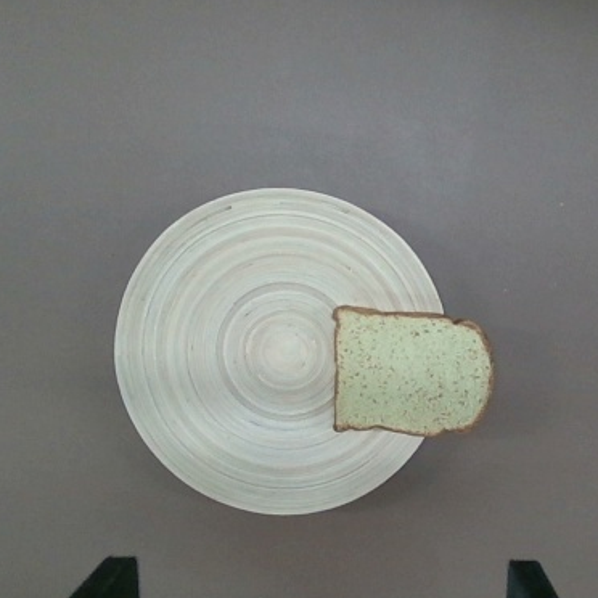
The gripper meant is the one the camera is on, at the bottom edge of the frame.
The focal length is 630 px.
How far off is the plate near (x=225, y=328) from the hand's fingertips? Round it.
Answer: ~17 in
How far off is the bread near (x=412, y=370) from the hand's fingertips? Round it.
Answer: ~15 in
